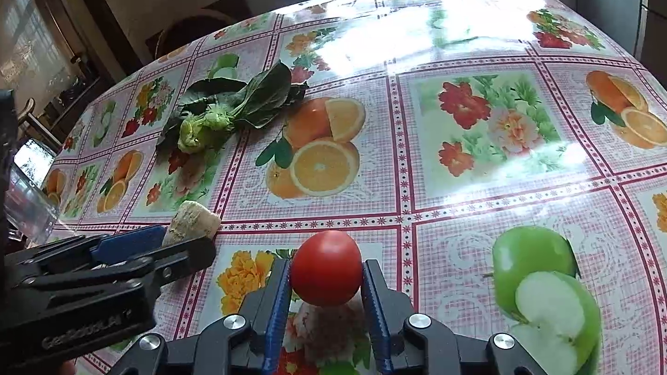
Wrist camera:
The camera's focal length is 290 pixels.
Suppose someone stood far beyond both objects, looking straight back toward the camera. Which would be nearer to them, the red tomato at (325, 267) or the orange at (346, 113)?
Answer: The orange
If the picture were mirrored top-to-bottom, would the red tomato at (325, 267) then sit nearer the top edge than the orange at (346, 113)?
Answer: Yes
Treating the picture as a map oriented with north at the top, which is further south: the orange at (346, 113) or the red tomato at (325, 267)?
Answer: The red tomato
